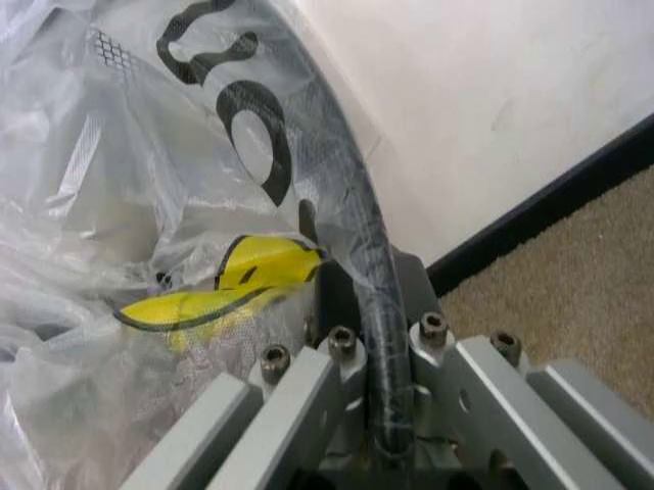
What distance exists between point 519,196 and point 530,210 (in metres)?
0.020

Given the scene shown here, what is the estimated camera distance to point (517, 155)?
0.398m

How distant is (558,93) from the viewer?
1.208 ft

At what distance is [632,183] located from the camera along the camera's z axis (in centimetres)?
40.4

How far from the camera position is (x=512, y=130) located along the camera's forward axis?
0.385 m

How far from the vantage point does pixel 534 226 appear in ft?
1.417

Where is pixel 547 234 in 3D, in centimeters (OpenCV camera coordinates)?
(29.3, -1.2, 43.1)

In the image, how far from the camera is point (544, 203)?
41.8 centimetres

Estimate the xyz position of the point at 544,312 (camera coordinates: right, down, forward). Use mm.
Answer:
(266, 60, 397)

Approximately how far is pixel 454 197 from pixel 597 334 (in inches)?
7.38

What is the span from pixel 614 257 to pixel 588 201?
6.4 cm

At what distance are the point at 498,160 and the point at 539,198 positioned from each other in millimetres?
71

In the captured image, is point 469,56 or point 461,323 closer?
point 469,56

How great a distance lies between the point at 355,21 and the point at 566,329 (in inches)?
13.61

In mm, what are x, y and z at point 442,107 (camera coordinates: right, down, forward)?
(134, -117, 372)

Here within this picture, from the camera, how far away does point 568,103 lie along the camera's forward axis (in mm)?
374

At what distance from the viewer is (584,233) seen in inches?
16.18

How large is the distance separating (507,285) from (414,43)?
263mm

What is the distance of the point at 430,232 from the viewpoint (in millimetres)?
439

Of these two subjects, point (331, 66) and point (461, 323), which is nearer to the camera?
point (331, 66)
